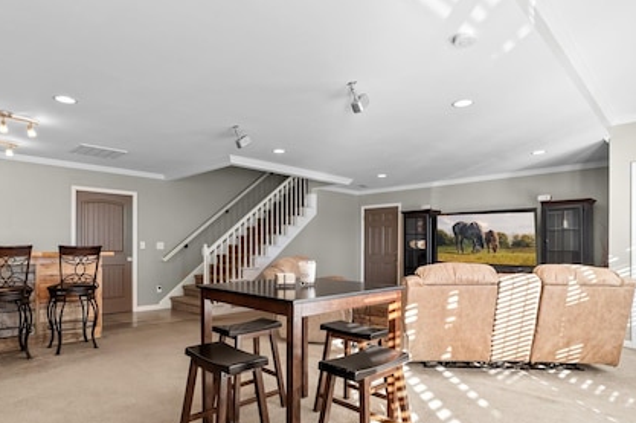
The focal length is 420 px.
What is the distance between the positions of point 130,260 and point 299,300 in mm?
5900

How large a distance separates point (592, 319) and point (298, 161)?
13.9 feet

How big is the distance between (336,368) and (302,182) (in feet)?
21.9

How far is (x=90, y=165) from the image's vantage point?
21.1 feet

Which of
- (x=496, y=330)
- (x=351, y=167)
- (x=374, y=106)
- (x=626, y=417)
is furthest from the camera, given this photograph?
(x=351, y=167)

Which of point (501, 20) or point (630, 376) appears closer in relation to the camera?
point (501, 20)

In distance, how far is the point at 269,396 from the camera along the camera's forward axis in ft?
8.38

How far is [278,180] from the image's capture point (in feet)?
29.4

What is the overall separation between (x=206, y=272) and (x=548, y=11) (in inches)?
209

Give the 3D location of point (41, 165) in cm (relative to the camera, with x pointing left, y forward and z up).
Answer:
(402, 607, 65)

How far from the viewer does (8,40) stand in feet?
8.99

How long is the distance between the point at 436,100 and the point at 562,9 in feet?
4.44

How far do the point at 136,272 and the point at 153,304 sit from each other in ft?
2.11

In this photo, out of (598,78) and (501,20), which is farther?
(598,78)

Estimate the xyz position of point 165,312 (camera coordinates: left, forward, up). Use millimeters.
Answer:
(2511, 6696, -1663)

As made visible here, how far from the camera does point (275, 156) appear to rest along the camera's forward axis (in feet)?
19.8

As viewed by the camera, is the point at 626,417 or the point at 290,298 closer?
the point at 290,298

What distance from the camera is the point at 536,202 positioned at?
23.9 ft

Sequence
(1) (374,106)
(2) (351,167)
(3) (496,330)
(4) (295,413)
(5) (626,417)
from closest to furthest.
(4) (295,413) < (5) (626,417) < (3) (496,330) < (1) (374,106) < (2) (351,167)

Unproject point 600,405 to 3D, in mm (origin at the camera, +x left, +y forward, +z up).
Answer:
(-1901, 2782, -1315)

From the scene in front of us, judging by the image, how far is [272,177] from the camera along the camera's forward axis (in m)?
8.95

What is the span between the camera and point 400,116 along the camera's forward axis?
4.48 meters

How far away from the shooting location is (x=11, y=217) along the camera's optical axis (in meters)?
5.78
